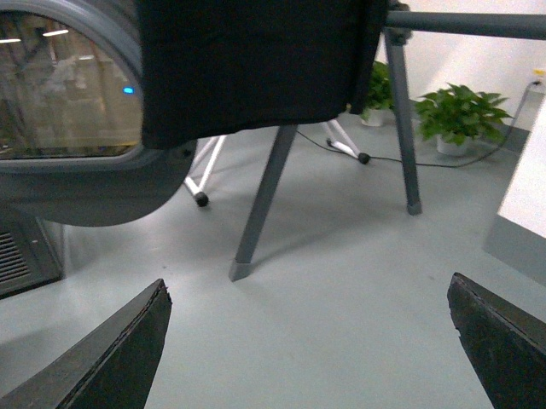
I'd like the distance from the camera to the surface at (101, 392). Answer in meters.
0.067
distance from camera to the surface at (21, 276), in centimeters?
83.1
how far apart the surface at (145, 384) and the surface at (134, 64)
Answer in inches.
18.0
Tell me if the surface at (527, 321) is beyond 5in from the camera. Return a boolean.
False
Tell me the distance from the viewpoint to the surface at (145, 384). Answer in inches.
3.4
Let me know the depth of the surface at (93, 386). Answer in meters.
0.064
